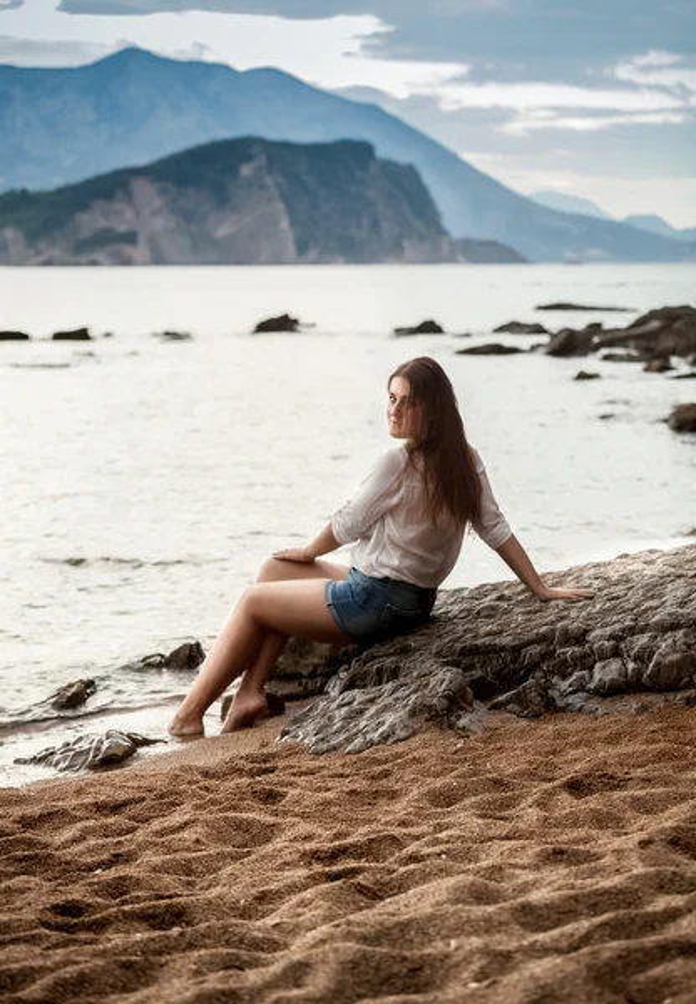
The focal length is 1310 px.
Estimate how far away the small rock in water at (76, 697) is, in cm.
795.3
